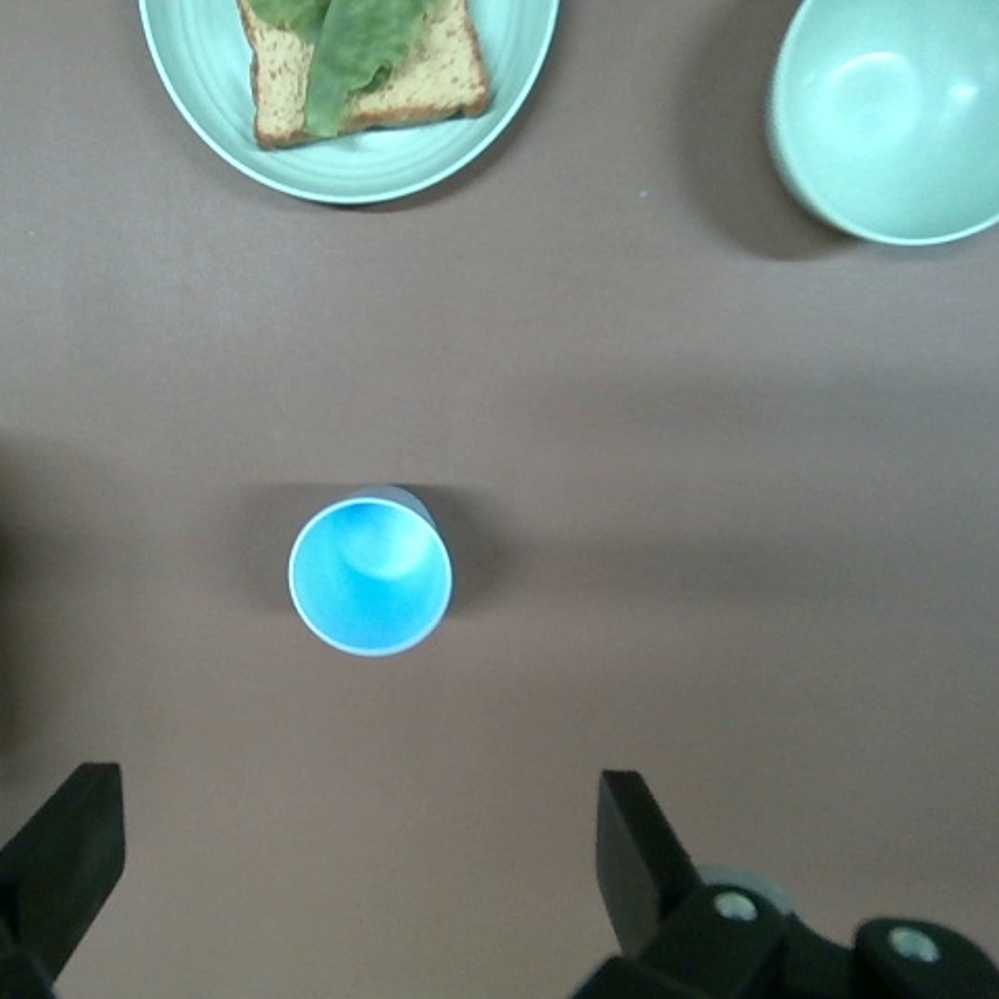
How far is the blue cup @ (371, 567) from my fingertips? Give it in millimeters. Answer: approx 302 mm
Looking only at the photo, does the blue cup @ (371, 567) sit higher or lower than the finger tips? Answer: higher
